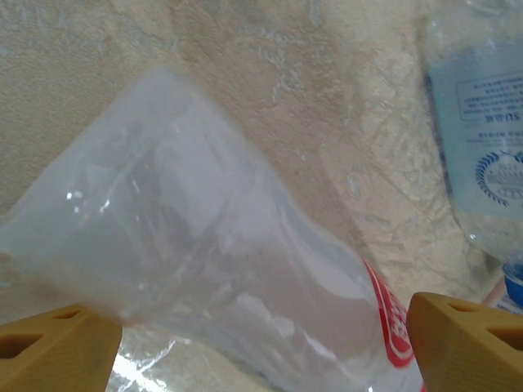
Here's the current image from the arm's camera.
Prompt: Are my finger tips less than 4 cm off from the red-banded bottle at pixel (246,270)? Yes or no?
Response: yes

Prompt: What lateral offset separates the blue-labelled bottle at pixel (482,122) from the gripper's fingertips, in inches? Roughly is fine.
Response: right 4 in

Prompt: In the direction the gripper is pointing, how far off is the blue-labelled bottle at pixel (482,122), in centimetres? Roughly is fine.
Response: 6 cm

